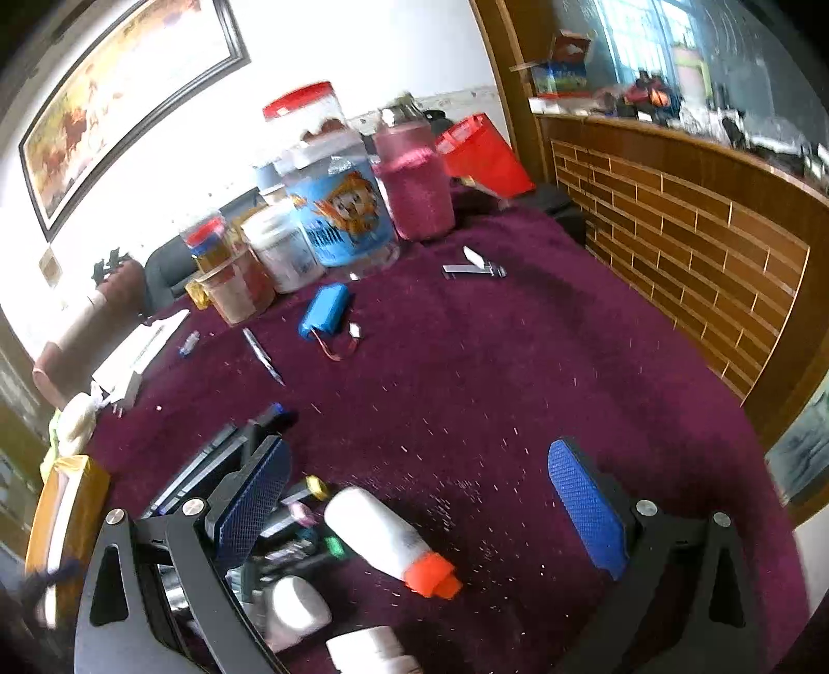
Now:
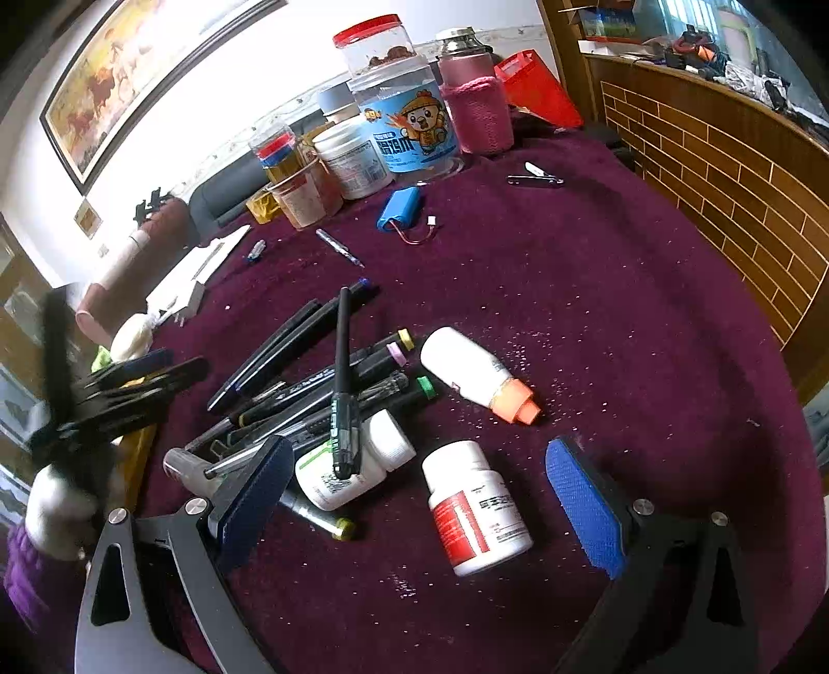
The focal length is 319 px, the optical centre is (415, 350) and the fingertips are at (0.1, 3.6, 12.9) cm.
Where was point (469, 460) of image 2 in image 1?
[372, 649]
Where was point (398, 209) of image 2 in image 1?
[323, 314]
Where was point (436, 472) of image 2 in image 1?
[340, 655]
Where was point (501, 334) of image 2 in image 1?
[424, 484]
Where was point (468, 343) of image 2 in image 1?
[377, 512]
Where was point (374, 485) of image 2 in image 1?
[286, 647]
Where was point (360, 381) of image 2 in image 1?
[267, 542]
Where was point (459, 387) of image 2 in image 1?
[368, 559]
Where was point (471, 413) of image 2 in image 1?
[388, 580]
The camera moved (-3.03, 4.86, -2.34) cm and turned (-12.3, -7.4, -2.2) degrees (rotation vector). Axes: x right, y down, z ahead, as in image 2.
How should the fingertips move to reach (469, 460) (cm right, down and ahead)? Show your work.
In image 1: (372, 649)
Lens distortion: too large to triangulate
Estimated depth: about 13.1 cm
Right of the camera: about 2.3 cm
Down from the camera: about 4.7 cm
From the fingertips = (right, down, depth) - fingertips = (2.3, 4.7, 13.1) - (0.1, 3.6, 12.9) = (2.2, 1.1, 0.2) cm
Between the fingers? maybe
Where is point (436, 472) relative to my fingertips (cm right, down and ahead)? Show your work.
In image 1: (340, 655)
Lens distortion: too large to triangulate
Estimated depth: about 13.3 cm
Right of the camera: about 0.9 cm
Down from the camera: about 5.3 cm
From the fingertips = (right, down, depth) - fingertips = (0.9, 5.3, 13.3) - (0.1, 3.6, 12.9) = (0.8, 1.7, 0.4) cm
Between the fingers? maybe
